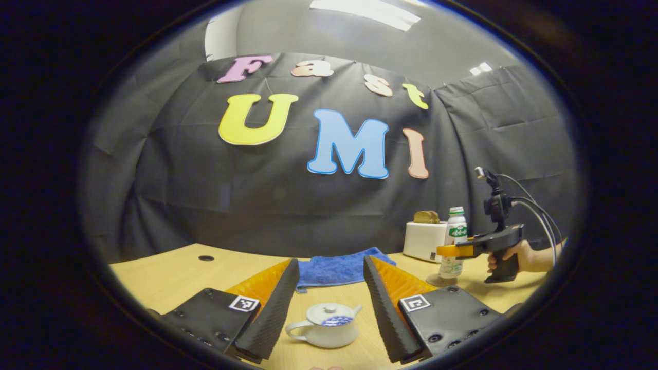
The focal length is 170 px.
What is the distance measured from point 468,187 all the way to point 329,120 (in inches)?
35.99

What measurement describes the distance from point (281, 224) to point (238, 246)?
0.221 m

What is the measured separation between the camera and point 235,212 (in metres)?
0.559

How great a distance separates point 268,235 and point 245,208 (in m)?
0.146

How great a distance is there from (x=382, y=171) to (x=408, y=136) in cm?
31.4

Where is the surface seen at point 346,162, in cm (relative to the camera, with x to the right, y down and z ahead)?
(5.7, -12.2, 67.1)

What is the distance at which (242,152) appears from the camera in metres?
0.579

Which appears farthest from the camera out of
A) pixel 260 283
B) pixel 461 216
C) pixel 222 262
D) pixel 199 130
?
pixel 199 130

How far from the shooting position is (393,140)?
2.501 feet

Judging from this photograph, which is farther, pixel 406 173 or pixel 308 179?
pixel 406 173

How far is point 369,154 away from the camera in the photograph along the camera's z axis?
702 millimetres

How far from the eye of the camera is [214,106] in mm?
551

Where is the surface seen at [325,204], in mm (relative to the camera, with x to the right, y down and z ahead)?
(-27, 69, 638)

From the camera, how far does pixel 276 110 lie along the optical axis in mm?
634

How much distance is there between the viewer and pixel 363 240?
2.158 ft

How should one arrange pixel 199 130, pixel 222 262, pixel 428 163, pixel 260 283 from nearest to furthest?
pixel 260 283 → pixel 222 262 → pixel 199 130 → pixel 428 163

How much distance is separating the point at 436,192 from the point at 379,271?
2.860ft

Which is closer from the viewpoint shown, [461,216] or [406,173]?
[461,216]

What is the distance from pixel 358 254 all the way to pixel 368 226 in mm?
147

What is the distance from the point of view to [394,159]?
74.2 cm

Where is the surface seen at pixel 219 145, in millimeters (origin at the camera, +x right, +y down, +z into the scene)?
(-474, -205, 551)

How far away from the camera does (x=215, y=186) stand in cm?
54.3
